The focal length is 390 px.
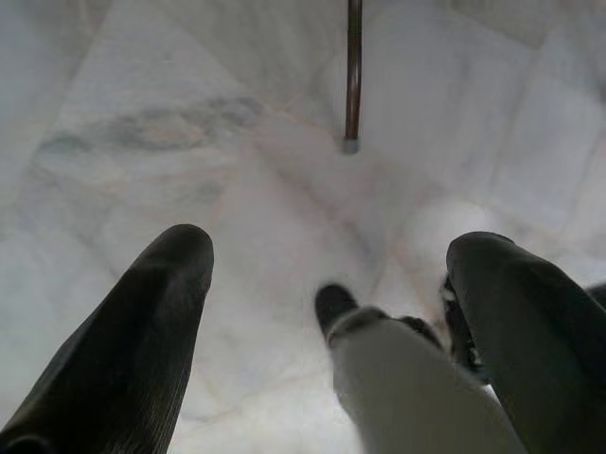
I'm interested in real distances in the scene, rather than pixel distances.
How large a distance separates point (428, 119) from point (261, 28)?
0.302 meters

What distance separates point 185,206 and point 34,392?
0.566m

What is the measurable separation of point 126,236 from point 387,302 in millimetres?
420

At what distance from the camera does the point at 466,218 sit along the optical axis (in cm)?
61.5

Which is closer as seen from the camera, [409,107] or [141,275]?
[141,275]

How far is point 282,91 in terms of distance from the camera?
24.01 inches

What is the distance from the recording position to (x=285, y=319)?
0.601 m

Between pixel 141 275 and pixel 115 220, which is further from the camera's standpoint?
pixel 115 220

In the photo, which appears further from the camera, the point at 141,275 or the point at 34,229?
the point at 34,229

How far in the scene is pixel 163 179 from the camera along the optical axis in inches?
23.76

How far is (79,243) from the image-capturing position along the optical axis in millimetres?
601

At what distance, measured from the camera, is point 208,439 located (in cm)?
59.5

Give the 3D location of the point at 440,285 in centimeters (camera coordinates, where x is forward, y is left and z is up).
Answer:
(60.7, -20.8, -9.0)

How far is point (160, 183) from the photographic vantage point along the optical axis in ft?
1.979

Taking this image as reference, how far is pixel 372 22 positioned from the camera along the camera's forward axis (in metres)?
0.617

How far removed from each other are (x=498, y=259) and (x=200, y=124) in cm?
58.9

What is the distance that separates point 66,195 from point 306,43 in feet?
1.467

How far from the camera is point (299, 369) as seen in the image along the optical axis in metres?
0.598

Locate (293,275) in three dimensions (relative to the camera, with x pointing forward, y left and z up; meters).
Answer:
(0.604, 0.023, -0.075)

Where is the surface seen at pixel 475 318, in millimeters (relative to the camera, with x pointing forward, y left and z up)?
(88, -38, -21)

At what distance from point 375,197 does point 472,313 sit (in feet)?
1.738
